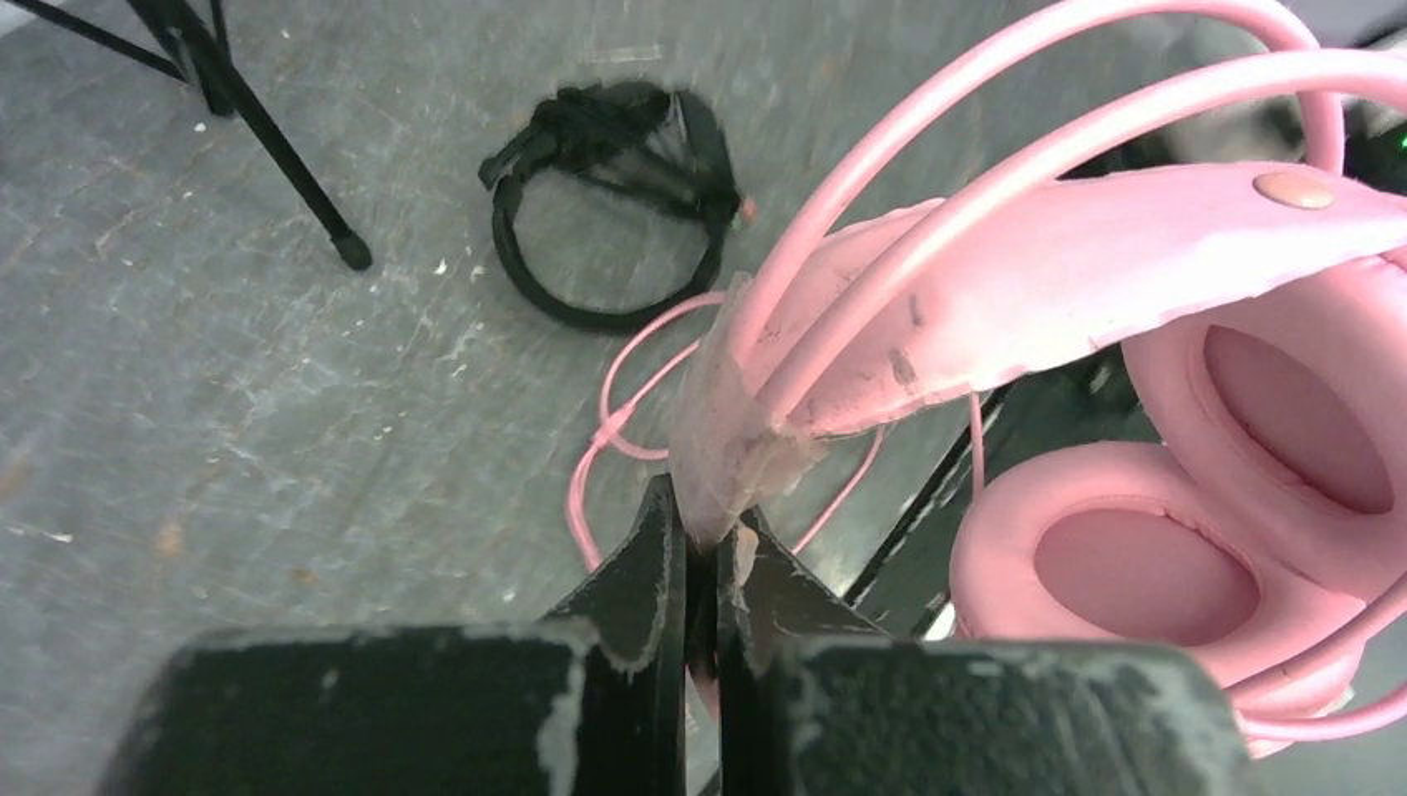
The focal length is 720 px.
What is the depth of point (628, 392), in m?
0.48
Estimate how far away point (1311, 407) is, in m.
0.16
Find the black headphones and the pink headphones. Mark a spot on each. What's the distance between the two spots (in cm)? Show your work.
Black headphones: at (628, 133), depth ≈ 46.1 cm
Pink headphones: at (1208, 543), depth ≈ 19.7 cm
Gap across the image ≈ 28.6 cm
Depth gap = 46.1 - 19.7 = 26.4 cm
Straight-line distance = √(gap across the image² + depth gap²) = √(28.6² + 26.4²) = 38.9 cm
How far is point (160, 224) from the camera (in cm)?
47.7
